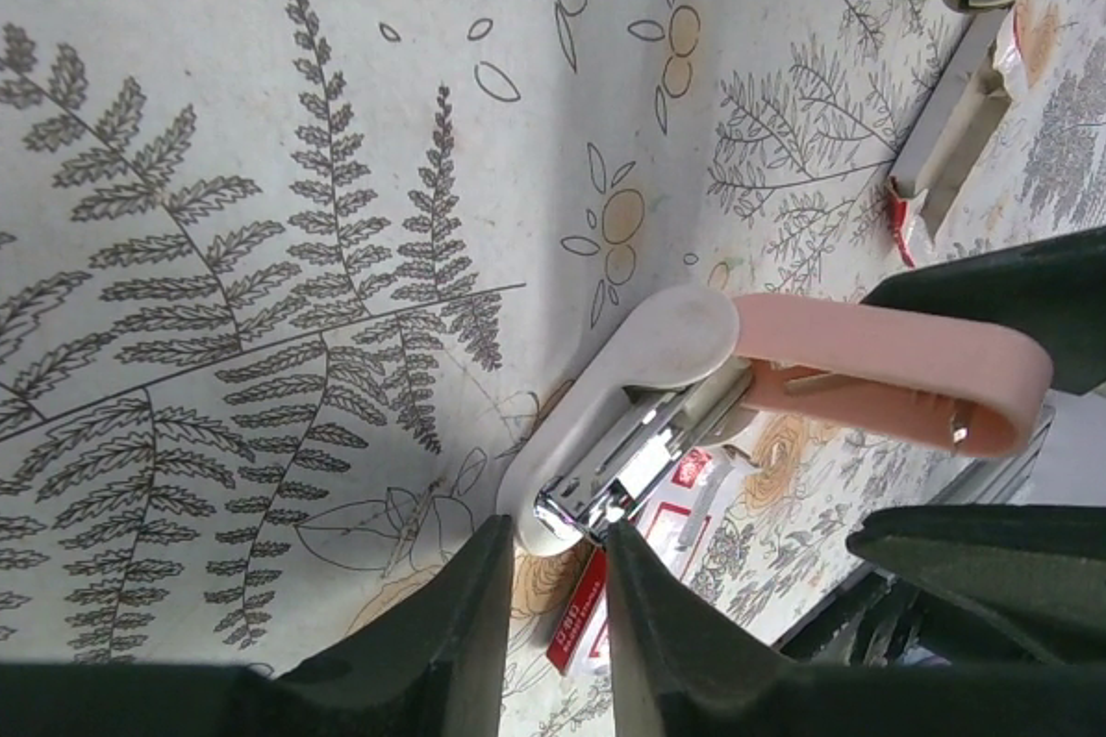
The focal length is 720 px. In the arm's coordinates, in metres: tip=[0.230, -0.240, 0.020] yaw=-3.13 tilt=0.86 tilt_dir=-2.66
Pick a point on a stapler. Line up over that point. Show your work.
Stapler: at (699, 358)
Spot straight below the gripper: (554, 527)
Offset right in the image ≈ 0.025 m
Offset up in the image ≈ 0.034 m
Image right, in the arm's axes = (cos(yaw), sin(yaw)) = (cos(-3.13), sin(-3.13)) = (-1.000, -0.012)
Image up, in the arm's axes = (-sin(yaw), cos(yaw)) = (0.012, -1.000)
Move = offset right × image right + offset up × image up = 0.025 × (-1.000, -0.012) + 0.034 × (0.012, -1.000) = (-0.025, -0.034) m
Target = tip + move = (0.230, -0.240) + (-0.025, -0.034) = (0.205, -0.274) m
Length of the move = √((-0.025)² + (-0.034)²) = 0.042 m
Already lined up (within 0.02 m)? 0.042 ≥ 0.02, so no
